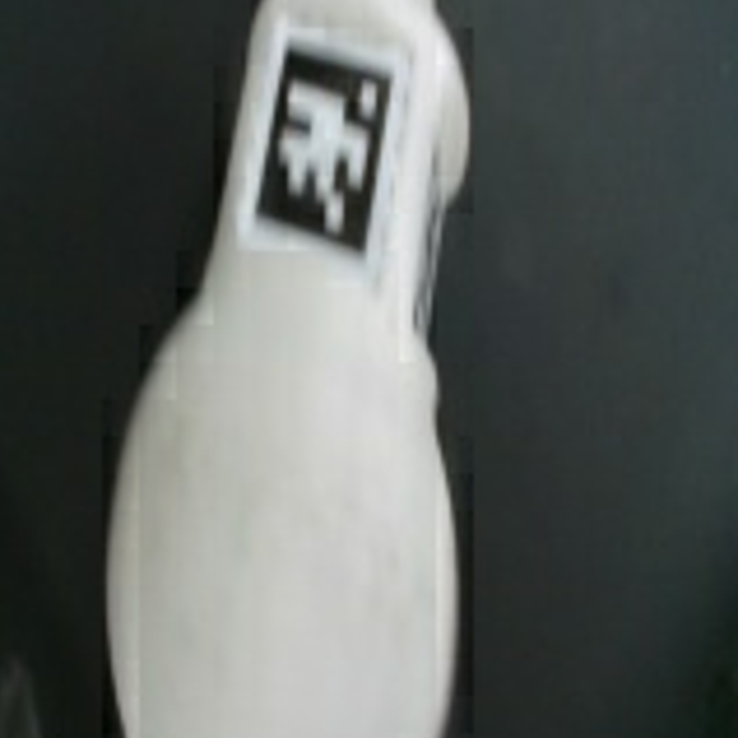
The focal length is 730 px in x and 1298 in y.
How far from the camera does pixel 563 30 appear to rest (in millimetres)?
179

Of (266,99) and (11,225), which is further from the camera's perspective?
(11,225)

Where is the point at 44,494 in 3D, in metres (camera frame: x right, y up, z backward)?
(-0.069, -0.015, -0.152)

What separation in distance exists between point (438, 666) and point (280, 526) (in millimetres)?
32

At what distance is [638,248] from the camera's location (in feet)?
0.587

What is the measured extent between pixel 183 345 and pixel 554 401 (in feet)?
0.309

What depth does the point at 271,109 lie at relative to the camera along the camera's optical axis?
12.5 cm

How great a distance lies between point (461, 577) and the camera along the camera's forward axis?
16.6 cm

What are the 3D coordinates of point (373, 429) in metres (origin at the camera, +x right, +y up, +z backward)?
(0.001, -0.005, -0.111)

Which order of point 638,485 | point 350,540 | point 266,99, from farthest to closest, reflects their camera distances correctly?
point 638,485, point 266,99, point 350,540

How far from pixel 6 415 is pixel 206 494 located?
7.2 centimetres

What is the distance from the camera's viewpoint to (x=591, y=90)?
179 millimetres

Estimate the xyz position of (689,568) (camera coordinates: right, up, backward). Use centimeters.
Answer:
(7.4, -2.6, -17.6)

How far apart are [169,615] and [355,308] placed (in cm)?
3.8

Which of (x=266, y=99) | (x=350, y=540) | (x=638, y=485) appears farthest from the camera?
(x=638, y=485)

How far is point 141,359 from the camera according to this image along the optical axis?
0.157m

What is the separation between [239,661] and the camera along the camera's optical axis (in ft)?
0.334

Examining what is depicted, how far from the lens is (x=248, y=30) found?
0.544ft

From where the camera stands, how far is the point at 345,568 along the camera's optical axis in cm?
10.5

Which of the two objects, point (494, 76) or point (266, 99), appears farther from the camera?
point (494, 76)

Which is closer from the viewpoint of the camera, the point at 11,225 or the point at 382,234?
the point at 382,234

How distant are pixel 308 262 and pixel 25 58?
8.2 centimetres

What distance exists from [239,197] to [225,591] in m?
0.040
